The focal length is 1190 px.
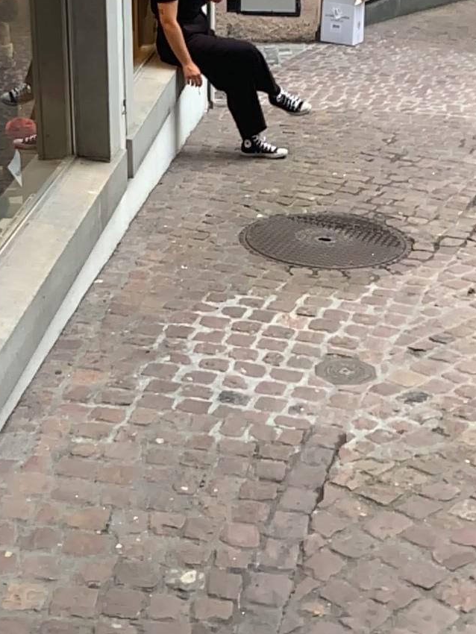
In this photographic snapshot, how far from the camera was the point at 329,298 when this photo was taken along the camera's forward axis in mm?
4394

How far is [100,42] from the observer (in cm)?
453

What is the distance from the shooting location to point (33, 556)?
284cm

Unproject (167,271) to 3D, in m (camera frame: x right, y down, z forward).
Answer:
(-0.27, -0.18, 4.63)

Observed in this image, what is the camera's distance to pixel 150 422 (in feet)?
11.4

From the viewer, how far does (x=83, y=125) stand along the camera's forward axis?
15.1 feet

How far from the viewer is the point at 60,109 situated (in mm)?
4556

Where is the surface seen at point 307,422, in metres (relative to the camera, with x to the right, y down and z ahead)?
(0.20, 0.30, 3.49)

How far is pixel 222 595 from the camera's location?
2.74 m

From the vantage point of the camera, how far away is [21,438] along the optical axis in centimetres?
335

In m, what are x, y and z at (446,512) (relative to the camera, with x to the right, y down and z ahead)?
(0.51, 0.47, 3.01)

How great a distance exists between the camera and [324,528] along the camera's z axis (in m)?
2.97
